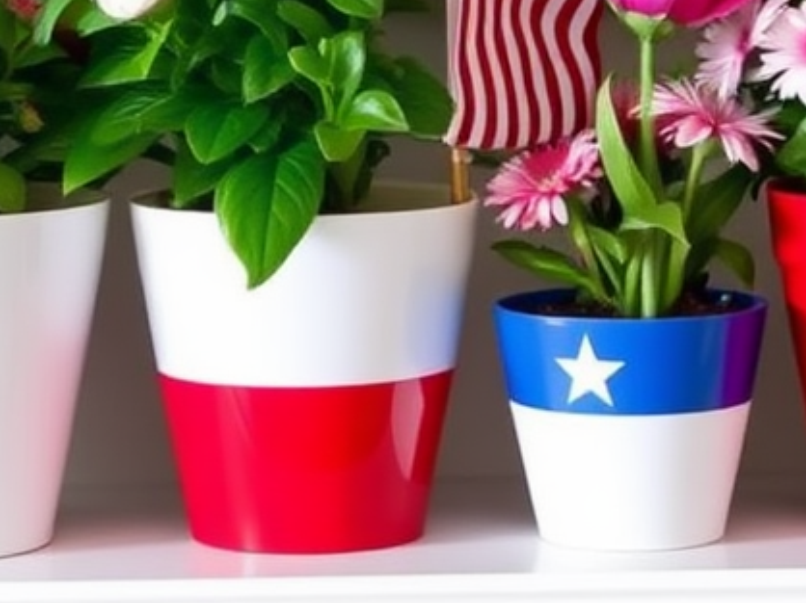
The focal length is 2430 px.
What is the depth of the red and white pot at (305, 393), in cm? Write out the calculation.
Edges: (374, 191), (372, 551)
Actual size ≈ 14.5 cm
Size in the image = √((374 - 372)² + (551 - 191)²) = 360 px
Distance from the camera = focal length · actual size / size in the image = 2430 · 14.5 / 360 = 97.9 cm
